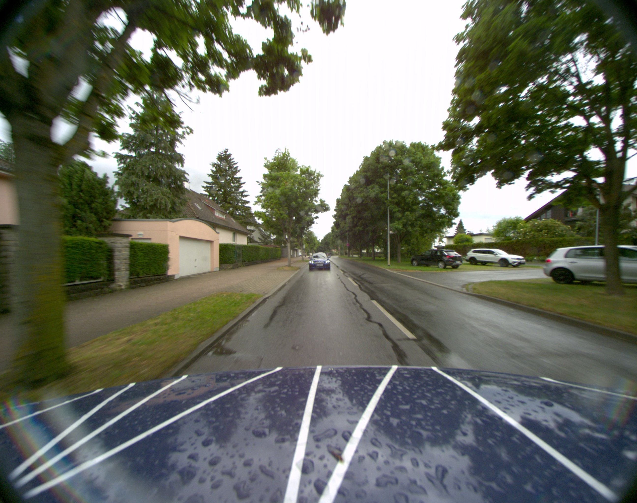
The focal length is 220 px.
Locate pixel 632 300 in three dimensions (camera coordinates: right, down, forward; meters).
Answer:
(8.08, 1.19, 5.77)

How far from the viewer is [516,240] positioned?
101ft

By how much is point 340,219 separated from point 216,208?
1718cm

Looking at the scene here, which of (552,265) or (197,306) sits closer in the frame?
(197,306)

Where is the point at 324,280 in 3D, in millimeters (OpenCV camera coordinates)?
(276, 1434, 12252)

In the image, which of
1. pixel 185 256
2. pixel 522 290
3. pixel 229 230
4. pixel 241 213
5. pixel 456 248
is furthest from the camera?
pixel 241 213

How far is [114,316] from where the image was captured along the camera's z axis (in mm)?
5523

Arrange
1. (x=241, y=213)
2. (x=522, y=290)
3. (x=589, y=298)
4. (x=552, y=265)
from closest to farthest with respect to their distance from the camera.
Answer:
(x=589, y=298), (x=522, y=290), (x=552, y=265), (x=241, y=213)

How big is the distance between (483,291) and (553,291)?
208 cm

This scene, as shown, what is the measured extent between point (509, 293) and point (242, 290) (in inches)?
376

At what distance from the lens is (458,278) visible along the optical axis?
1154 cm

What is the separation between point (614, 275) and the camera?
5.99m

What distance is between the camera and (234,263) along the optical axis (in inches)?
760

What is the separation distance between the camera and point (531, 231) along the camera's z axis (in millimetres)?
29065

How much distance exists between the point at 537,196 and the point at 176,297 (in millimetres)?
13184

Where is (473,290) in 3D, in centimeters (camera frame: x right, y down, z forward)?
(545, 131, 793)

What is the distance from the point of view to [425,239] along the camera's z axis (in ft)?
89.9

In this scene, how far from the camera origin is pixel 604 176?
19.9ft

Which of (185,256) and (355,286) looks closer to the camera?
(355,286)

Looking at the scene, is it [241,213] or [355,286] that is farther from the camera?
[241,213]

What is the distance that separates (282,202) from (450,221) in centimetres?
1602

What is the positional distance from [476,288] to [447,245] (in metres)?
40.3

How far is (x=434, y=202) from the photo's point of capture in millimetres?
18830
